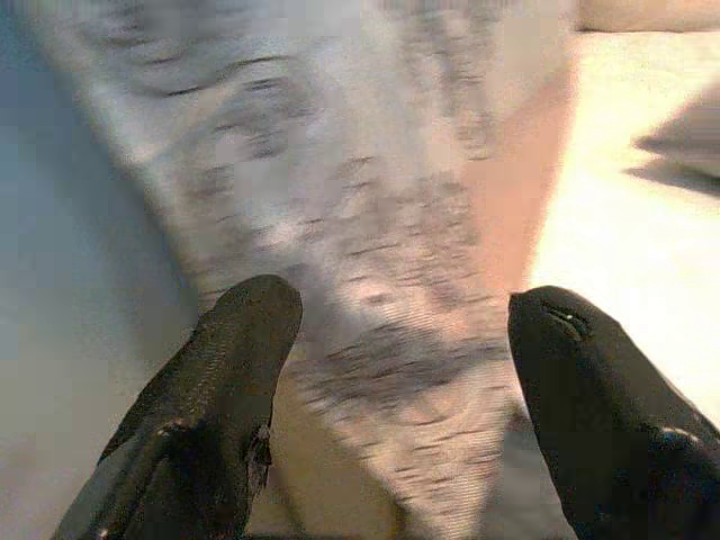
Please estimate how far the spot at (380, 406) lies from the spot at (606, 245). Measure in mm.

278mm or so.

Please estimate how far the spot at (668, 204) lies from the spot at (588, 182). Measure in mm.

81mm or so.

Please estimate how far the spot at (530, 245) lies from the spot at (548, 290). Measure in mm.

352mm or so.

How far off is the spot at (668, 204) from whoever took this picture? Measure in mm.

Looks like 467mm.

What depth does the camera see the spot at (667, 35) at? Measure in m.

I'd estimate 0.927m.

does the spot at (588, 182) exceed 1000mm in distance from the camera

no

